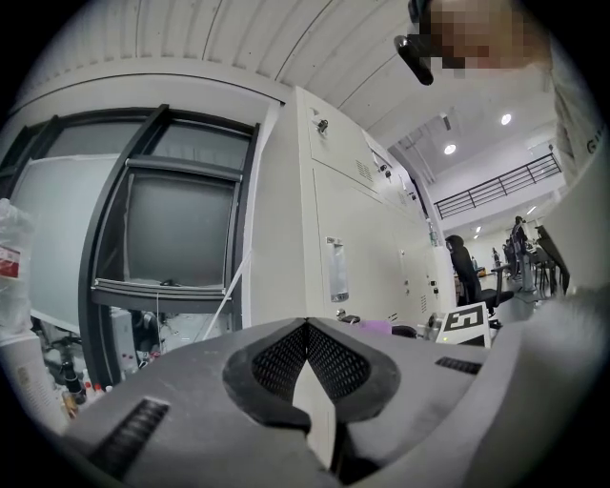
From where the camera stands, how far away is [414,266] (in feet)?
1.480

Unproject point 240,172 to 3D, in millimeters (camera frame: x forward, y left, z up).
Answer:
(924, 469, 516)

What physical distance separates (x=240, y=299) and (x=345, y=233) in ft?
2.322

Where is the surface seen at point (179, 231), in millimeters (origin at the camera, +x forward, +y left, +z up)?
(743, 802, 85)

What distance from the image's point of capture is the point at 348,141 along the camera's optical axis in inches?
16.61

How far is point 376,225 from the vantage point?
1.159ft

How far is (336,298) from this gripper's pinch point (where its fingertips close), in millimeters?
126

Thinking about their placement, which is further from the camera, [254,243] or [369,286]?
[254,243]

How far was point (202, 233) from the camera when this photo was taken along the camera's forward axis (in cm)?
81.1

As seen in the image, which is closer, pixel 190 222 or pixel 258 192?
pixel 258 192

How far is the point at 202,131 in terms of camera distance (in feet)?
3.205

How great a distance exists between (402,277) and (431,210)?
18.891 feet

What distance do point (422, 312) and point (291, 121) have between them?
793 mm

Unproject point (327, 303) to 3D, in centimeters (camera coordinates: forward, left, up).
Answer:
(21.2, -3.3, -9.1)

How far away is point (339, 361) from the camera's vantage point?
0.070 meters

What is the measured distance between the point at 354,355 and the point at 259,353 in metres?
0.048

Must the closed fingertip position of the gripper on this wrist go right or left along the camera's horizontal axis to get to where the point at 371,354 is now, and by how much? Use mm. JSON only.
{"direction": "right", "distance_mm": 24}

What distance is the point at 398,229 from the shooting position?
17.34 inches

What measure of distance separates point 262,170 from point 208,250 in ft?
1.993

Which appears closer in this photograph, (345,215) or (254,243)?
(345,215)

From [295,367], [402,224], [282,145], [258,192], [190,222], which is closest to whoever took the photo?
[295,367]

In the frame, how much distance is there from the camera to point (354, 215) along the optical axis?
30.8 centimetres

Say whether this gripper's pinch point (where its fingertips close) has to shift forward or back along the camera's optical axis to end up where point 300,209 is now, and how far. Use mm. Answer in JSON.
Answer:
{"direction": "forward", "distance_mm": 128}

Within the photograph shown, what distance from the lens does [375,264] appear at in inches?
12.06

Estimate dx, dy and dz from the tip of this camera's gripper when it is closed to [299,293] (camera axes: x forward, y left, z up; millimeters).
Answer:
(103, 17, -21)

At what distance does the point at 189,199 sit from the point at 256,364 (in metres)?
1.119

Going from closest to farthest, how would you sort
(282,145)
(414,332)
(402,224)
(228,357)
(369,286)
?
1. (228,357)
2. (414,332)
3. (369,286)
4. (282,145)
5. (402,224)
